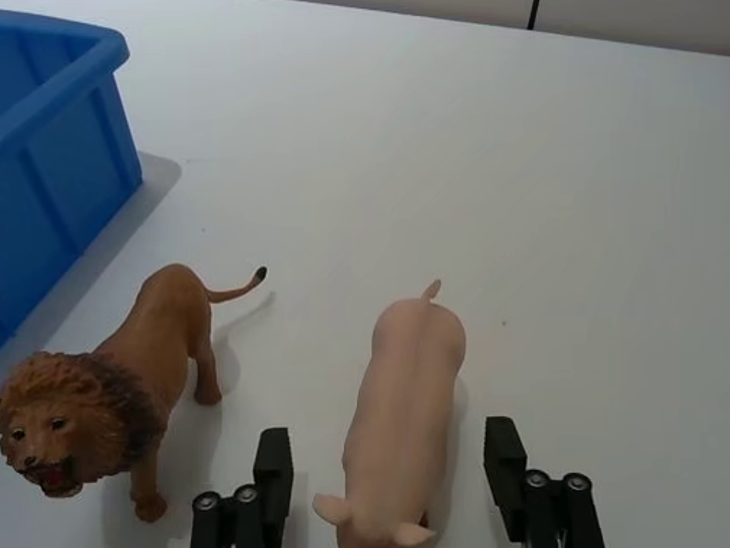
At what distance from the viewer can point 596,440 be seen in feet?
0.646

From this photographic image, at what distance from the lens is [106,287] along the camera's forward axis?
0.799 ft

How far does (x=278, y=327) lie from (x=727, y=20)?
0.391 metres

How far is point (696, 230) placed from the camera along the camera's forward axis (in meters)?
0.277

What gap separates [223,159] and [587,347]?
0.207 metres

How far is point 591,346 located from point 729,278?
0.084 meters

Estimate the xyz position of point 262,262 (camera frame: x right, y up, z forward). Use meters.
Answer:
(-0.046, 0.005, 0.256)

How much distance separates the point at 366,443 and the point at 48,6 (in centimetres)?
44.9

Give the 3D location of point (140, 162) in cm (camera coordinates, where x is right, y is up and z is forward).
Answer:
(-11.9, 5.9, 30.6)

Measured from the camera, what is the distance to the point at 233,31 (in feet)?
1.372

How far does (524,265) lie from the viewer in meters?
0.258

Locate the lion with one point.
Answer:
[114, 383]

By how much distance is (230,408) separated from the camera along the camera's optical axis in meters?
0.203

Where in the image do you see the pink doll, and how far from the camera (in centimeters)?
(402, 383), 16.1 centimeters

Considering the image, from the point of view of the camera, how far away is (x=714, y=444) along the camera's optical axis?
7.73 inches

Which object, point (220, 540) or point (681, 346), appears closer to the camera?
point (220, 540)

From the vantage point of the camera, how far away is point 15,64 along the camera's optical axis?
267mm

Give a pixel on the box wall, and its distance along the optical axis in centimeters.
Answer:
(15, 165), 20.6 centimeters

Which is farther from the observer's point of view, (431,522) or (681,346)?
(681,346)

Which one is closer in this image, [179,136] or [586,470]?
[586,470]
